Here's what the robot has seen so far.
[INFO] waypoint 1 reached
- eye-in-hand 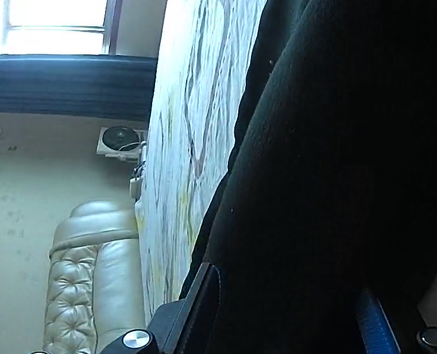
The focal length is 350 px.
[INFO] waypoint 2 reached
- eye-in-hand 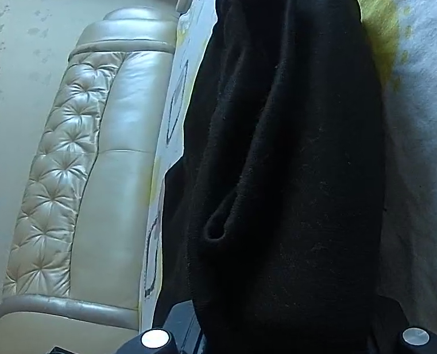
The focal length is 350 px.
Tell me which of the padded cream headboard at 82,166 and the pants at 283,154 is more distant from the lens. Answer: The padded cream headboard is further.
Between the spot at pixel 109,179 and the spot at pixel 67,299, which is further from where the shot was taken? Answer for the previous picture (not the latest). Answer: The spot at pixel 109,179, by depth.
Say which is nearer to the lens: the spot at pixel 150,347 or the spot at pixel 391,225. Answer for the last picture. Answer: The spot at pixel 150,347 is the nearer one.
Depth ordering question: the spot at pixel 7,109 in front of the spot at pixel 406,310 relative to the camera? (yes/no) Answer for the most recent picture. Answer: No.
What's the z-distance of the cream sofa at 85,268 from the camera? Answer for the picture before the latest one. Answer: It's 1.74 meters away.
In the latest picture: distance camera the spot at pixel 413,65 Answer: It's 0.11 meters away.
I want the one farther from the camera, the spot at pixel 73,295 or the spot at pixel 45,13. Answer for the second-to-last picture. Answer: I think the spot at pixel 45,13.
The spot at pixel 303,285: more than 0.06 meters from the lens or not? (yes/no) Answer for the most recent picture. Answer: Yes.
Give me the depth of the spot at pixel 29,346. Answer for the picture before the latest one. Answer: Looks like 1.53 meters.
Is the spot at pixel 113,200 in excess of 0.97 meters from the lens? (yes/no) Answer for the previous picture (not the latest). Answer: Yes.
